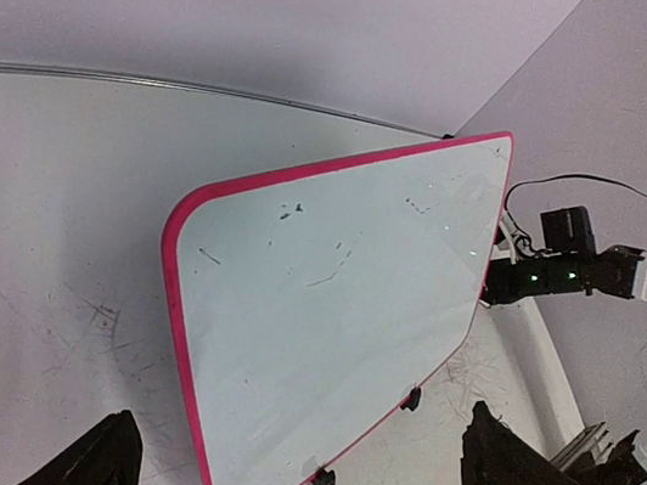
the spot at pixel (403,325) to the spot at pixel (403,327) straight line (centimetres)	0.4
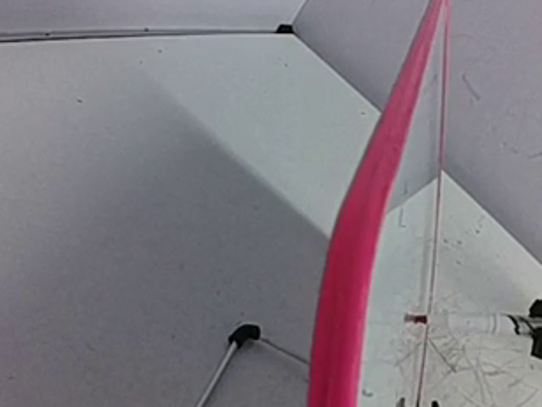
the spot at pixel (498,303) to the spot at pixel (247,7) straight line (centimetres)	54.6
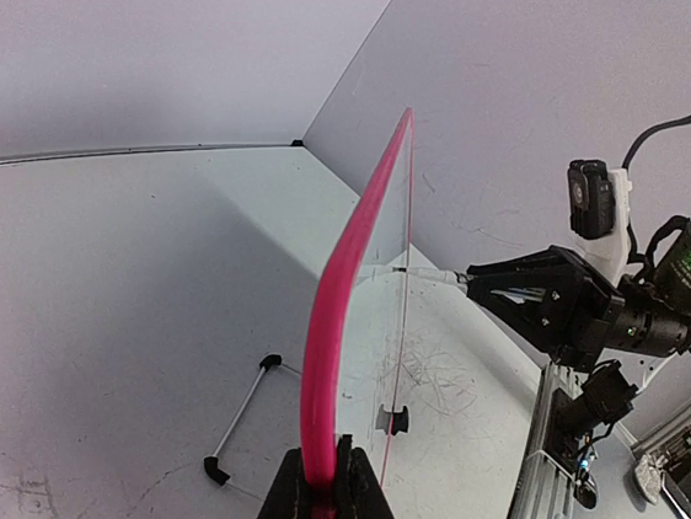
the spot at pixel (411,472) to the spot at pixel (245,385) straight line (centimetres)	19.9
